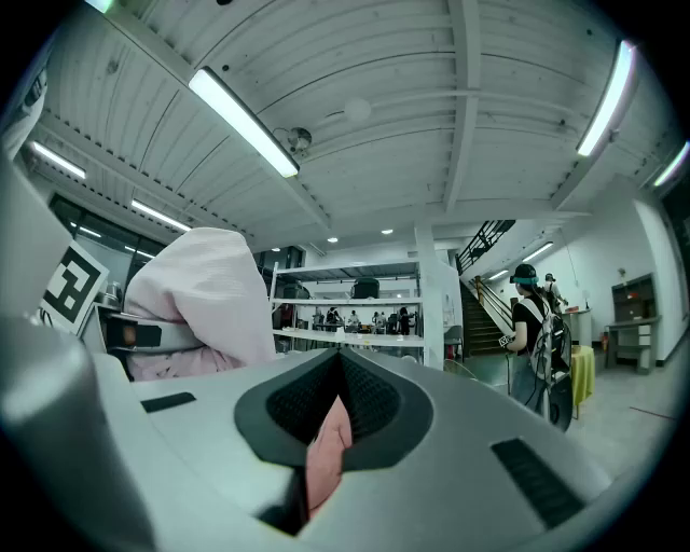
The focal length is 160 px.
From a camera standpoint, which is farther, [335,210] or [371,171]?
[335,210]

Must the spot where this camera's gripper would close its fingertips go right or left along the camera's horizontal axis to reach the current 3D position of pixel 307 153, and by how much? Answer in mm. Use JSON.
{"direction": "left", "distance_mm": 367}

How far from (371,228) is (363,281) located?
1.067 meters

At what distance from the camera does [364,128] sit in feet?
3.906

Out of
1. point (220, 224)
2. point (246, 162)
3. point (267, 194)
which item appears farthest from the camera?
point (220, 224)

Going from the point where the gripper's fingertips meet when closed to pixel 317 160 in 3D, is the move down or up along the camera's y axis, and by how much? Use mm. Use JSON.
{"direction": "up", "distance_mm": 1273}

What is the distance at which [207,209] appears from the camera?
2.245m

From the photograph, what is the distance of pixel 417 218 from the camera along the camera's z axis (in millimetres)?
2145

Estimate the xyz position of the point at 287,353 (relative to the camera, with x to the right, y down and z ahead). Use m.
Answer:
(-0.807, 1.156, 2.136)

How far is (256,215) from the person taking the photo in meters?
2.514

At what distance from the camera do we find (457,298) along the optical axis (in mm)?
3375

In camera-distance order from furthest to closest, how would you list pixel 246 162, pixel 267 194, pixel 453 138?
pixel 267 194, pixel 246 162, pixel 453 138

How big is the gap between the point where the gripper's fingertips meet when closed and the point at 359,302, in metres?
1.578

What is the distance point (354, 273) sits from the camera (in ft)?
6.888

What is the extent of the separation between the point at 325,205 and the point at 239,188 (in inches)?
48.81

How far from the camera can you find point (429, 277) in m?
1.829

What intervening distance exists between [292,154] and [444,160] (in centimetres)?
162.7

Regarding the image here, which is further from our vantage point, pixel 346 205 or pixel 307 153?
pixel 346 205

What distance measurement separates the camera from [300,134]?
95.6cm

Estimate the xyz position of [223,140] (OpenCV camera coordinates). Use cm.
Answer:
(-122.5, -135.1, 116.3)

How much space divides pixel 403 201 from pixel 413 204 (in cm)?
17.5

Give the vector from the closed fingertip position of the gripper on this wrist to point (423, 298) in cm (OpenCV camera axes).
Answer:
(77.5, 19.3, 136.8)

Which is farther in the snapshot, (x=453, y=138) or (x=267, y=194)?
(x=267, y=194)

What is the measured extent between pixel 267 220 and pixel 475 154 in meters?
3.141

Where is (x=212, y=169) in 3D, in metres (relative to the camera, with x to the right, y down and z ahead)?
(-1.614, -1.273, 1.493)

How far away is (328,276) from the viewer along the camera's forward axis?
2.338m

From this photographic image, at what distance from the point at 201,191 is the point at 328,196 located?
1939 millimetres
